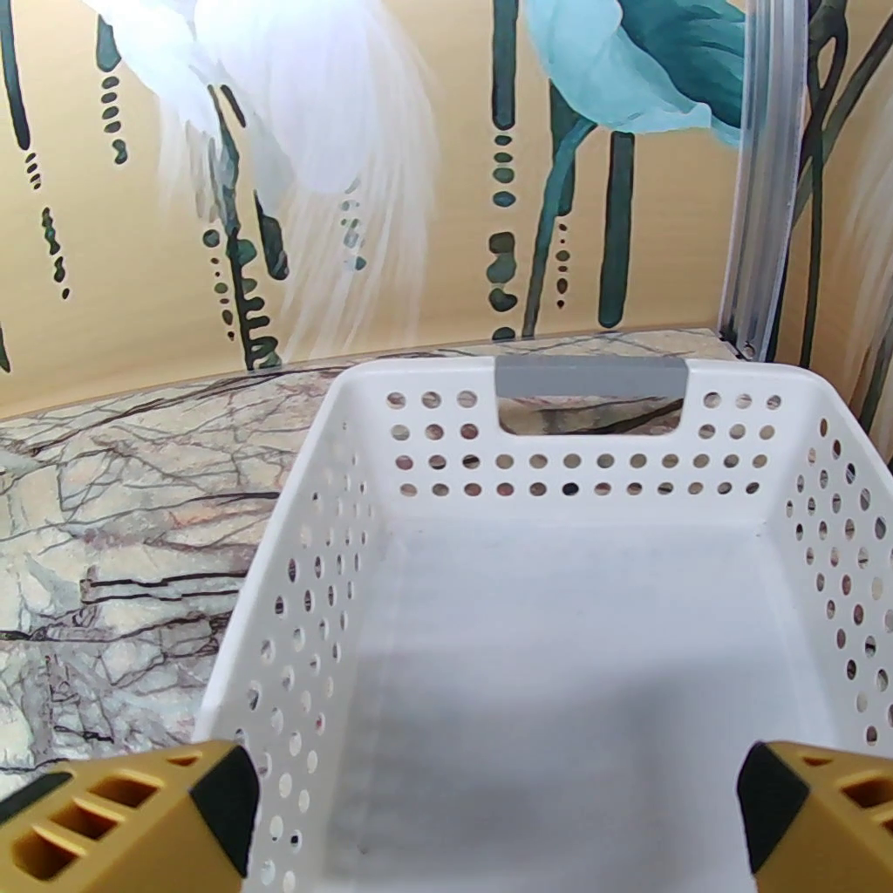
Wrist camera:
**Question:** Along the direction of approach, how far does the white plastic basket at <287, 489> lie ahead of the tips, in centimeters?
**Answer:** 9.4

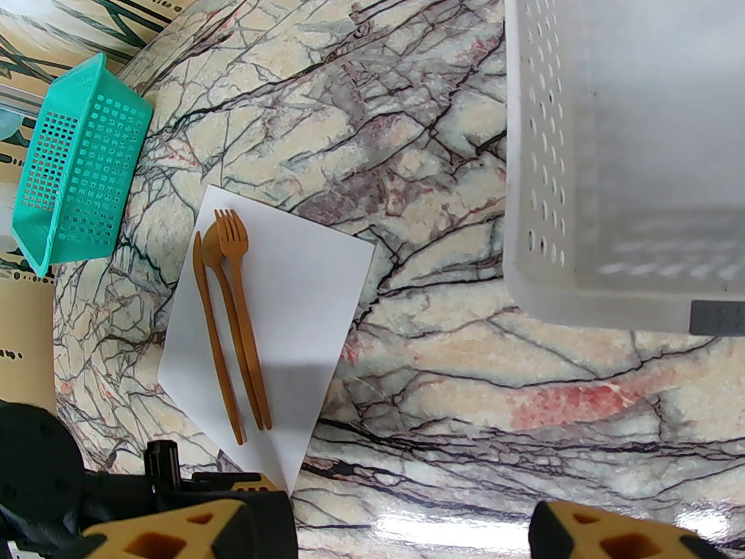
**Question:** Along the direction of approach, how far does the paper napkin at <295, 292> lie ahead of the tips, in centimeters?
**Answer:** 21.2

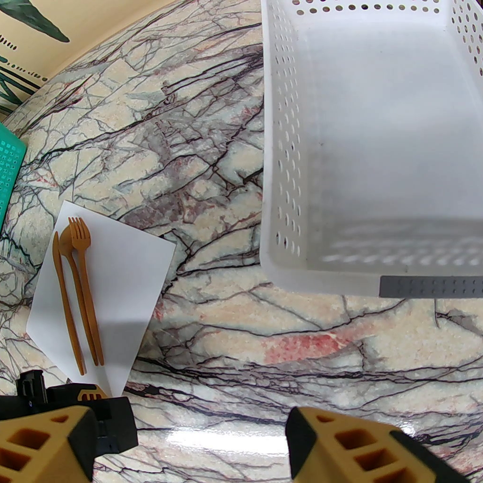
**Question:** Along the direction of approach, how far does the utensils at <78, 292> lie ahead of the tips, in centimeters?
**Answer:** 22.3

